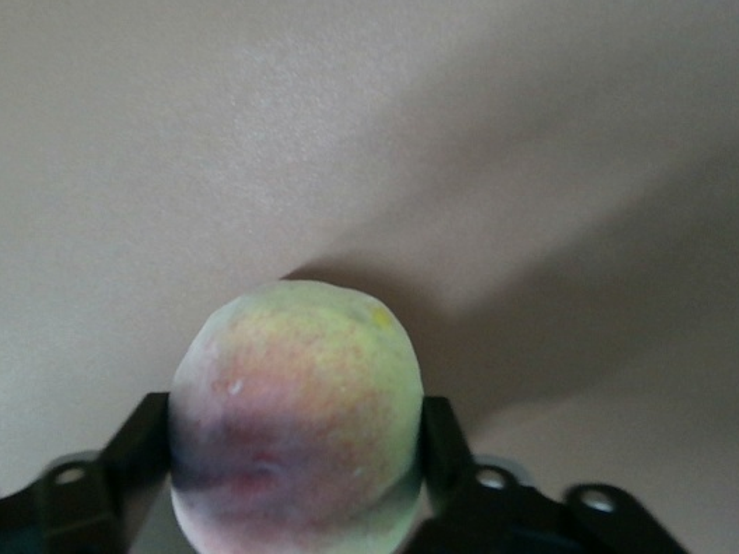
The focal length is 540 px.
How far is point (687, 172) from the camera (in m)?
0.15
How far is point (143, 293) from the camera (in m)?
0.20
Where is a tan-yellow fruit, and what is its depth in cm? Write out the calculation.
Pixel: (294, 403)
Opposite edges: (170, 417), (419, 417)
Apparent size = 419 - 170 = 249 px
Real size ≈ 6.5 cm
Depth = focal length × real size / apparent size = 540 × 6.5 / 249 = 14.1 cm
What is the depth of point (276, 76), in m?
0.17
